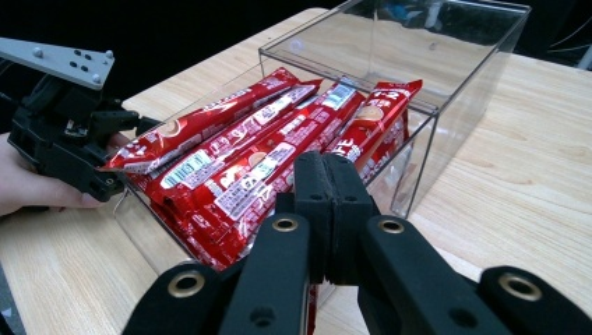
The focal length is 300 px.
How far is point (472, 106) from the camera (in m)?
0.255
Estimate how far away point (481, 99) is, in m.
0.277
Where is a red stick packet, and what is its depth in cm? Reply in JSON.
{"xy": [169, 140], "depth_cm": 18.6}
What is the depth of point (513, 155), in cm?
29.4
